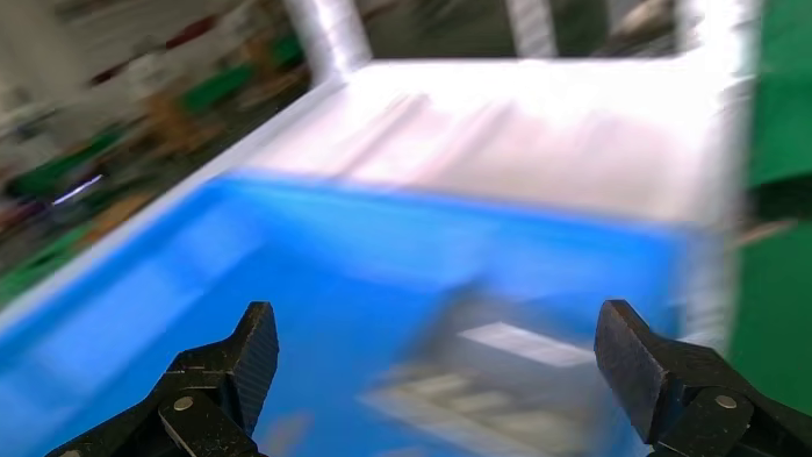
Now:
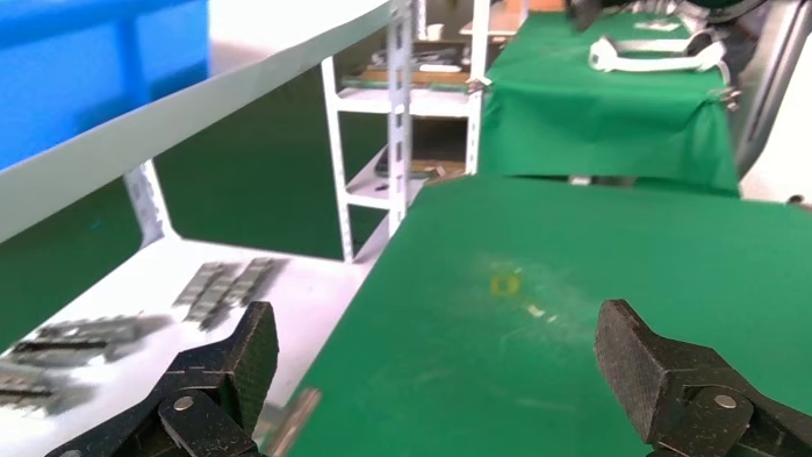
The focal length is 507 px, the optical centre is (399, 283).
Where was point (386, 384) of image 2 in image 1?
out of view
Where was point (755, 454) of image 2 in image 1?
on the gripper
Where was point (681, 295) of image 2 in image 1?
out of view
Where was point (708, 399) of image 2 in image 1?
on the gripper
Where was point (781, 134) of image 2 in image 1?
out of view
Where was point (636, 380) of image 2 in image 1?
on the gripper
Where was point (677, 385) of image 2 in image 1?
on the gripper
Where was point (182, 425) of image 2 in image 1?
on the gripper
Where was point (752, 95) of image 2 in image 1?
out of view
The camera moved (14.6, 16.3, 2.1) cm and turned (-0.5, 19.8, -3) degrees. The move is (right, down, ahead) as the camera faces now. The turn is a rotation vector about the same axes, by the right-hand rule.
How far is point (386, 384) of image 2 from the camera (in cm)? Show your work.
Match in image 1: out of view, so can't triangulate
Depth ≈ 44.0 cm
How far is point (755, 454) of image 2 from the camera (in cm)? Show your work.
Match in image 1: it moves with the camera, so can't triangulate
Depth ≈ 9.7 cm
